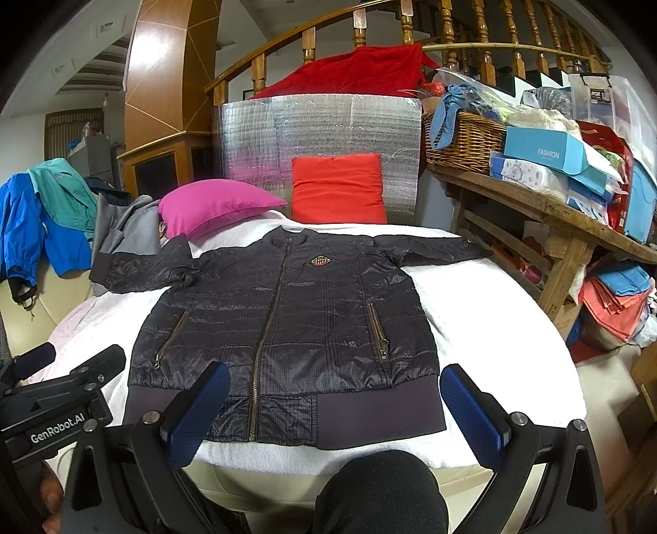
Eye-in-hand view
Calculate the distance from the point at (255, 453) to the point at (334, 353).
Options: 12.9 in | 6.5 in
6.5 in
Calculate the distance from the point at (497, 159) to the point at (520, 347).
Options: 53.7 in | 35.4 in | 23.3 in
23.3 in
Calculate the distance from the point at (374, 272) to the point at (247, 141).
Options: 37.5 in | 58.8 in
37.5 in
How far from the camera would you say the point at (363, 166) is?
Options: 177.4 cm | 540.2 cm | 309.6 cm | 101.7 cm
101.7 cm
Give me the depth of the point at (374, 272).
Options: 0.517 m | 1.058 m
0.517 m
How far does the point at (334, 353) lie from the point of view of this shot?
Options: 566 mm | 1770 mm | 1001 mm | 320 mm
320 mm
